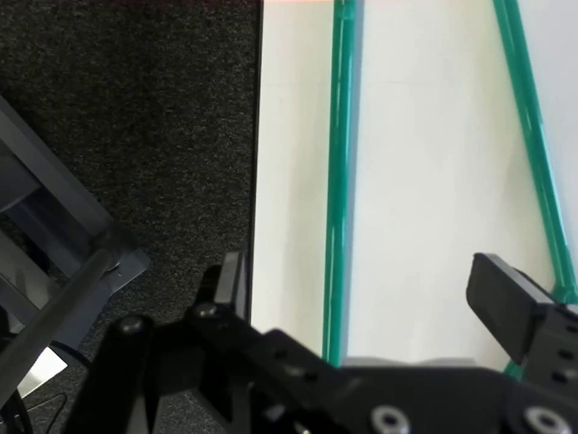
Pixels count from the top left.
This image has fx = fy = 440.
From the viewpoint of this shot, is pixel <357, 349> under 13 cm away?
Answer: no
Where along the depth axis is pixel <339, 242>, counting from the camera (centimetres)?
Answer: Around 20.5 cm.
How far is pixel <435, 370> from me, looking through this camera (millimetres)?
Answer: It's 102 mm away.
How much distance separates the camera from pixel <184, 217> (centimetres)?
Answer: Its depth is about 94.3 cm.
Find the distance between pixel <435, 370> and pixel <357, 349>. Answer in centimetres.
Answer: Best guess: 13.2 cm.
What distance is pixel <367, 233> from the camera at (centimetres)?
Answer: It's 21.0 cm away.
